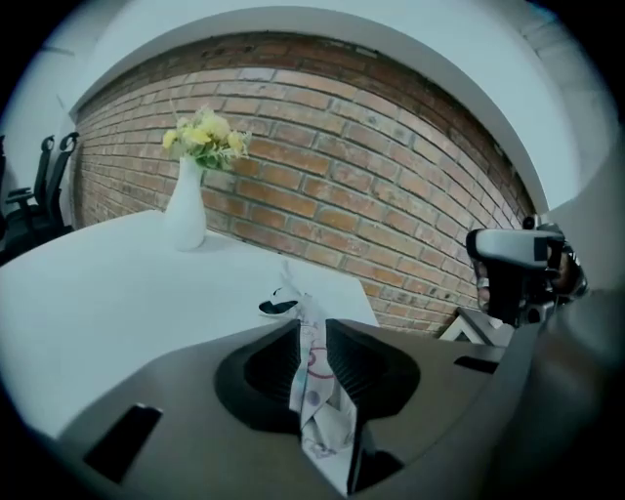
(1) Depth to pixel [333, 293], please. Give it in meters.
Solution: Roughly 0.342 m
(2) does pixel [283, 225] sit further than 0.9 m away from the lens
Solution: No
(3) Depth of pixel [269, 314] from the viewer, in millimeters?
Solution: Roughly 224 mm
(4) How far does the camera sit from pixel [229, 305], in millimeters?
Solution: Roughly 212 mm
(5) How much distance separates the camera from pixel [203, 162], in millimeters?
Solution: Roughly 220 mm
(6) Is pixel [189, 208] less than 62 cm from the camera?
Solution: Yes
